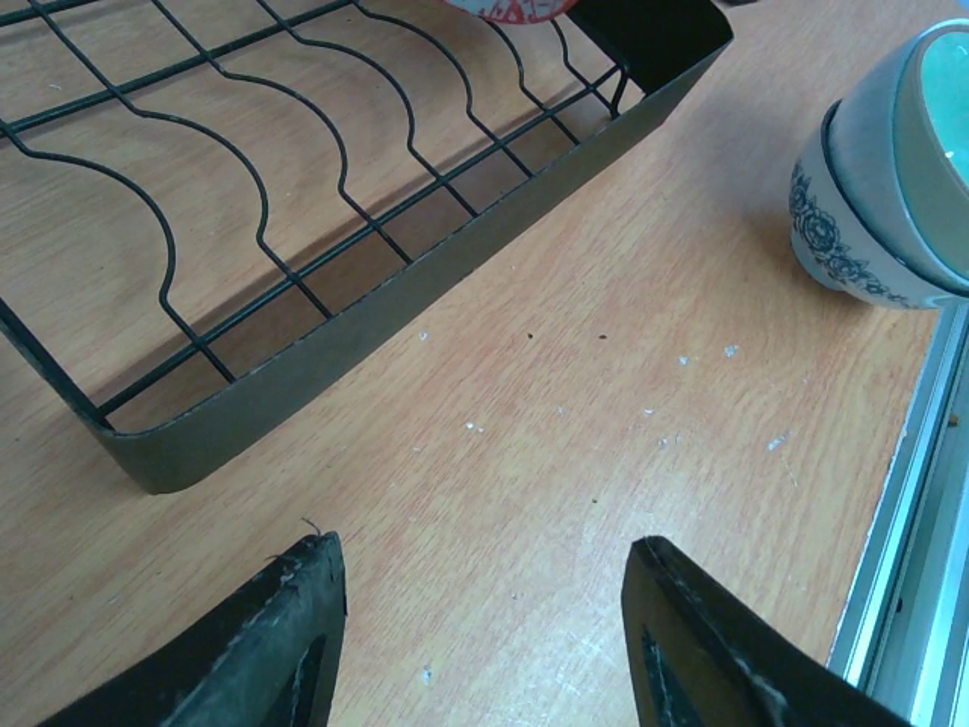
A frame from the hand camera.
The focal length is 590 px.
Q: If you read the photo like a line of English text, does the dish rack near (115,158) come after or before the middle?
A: before
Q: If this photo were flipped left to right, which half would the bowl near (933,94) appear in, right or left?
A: left
